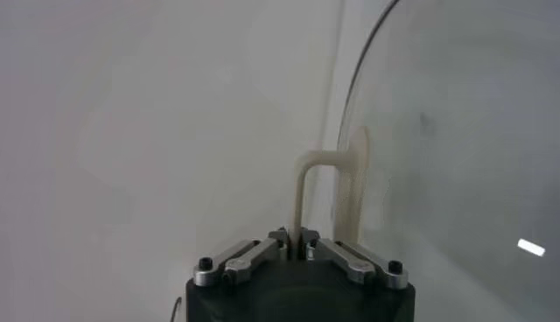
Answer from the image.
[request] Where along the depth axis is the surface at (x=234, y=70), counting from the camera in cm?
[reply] 44.0 centimetres
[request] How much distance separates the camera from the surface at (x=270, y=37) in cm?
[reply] 42.8 centimetres
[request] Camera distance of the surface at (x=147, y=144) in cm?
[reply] 46.5 centimetres
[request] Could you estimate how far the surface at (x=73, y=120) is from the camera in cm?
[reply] 44.5 centimetres
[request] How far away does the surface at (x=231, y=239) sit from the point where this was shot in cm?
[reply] 52.6 centimetres
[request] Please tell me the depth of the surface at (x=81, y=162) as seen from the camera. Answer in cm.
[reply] 46.6 centimetres
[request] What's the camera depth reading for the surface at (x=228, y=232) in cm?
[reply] 52.2 centimetres
